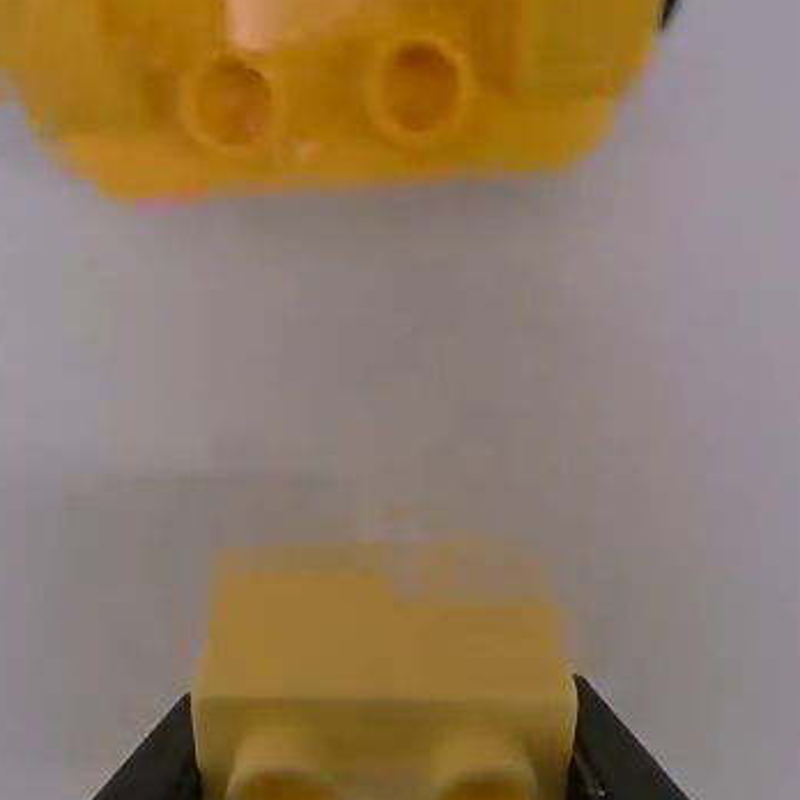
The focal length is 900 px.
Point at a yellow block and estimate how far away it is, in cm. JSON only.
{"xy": [382, 654], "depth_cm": 8.4}
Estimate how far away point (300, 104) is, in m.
0.079
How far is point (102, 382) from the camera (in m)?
0.111
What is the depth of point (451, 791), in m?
0.078
